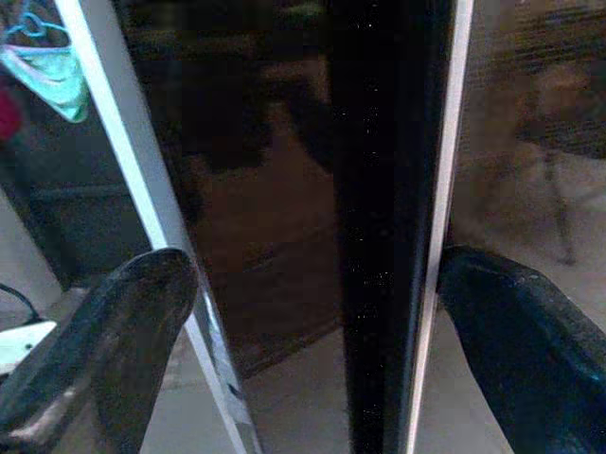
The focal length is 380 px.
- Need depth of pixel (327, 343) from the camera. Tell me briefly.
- The depth of pixel (327, 343) is 12.7 centimeters.
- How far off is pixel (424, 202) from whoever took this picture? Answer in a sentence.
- As far as I can tell, pixel (424, 202) is 8.7 centimeters from the camera.
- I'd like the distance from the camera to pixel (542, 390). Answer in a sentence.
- The estimated depth of pixel (542, 390) from the camera is 6.3 centimeters.
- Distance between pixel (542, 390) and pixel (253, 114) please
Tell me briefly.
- Pixel (542, 390) and pixel (253, 114) are 7.4 centimeters apart.
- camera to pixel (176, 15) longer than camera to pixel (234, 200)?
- no
